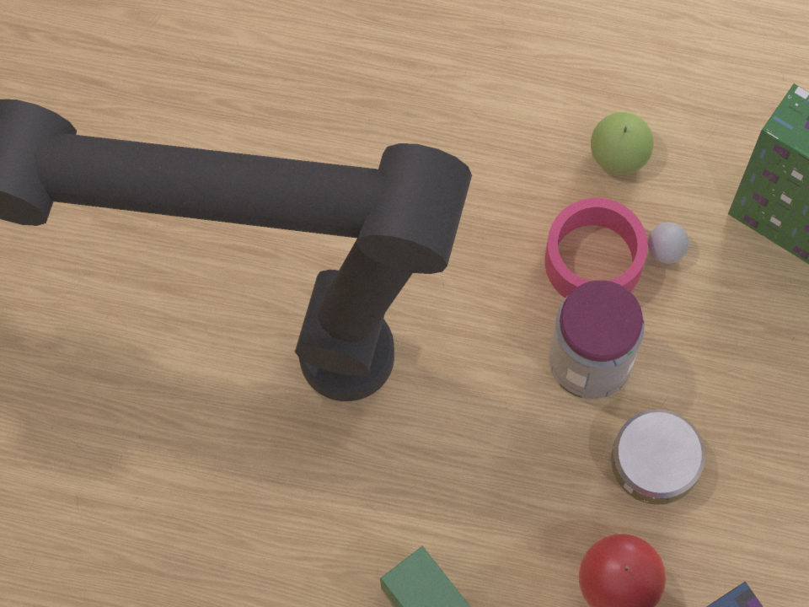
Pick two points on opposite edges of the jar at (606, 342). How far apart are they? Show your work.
Real size ~ 7.7 cm
Endpoints: (555, 325), (636, 353)
Size in the image = sqrt((636 - 555)**2 + (353 - 325)**2) = 86 px
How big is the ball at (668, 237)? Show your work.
Real size ~ 3.9 cm
Endpoints: (668, 222), (668, 263)
Size in the image = 263 - 222 = 41 px
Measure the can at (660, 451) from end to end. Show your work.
Real size ~ 8.8 cm
Endpoints: (636, 499), (679, 415)
Size in the image = sqrt((679 - 636)**2 + (499 - 415)**2) = 94 px
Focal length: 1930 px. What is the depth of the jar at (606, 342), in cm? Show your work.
Depth = focal length * real size / size in the image = 1930 * 7.7 / 86 = 172.8 cm
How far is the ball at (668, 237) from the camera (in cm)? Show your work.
Depth = focal length * real size / size in the image = 1930 * 3.9 / 41 = 183.6 cm
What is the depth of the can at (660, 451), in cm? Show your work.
Depth = focal length * real size / size in the image = 1930 * 8.8 / 94 = 180.7 cm
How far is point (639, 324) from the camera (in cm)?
173.2
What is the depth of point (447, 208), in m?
1.43
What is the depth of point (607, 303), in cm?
173.9
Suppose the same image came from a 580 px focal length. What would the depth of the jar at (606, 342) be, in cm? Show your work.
Depth = focal length * real size / size in the image = 580 * 7.7 / 86 = 51.9 cm
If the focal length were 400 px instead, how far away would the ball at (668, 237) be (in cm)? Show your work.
Depth = focal length * real size / size in the image = 400 * 3.9 / 41 = 38.0 cm
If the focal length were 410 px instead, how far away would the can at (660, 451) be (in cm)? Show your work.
Depth = focal length * real size / size in the image = 410 * 8.8 / 94 = 38.4 cm
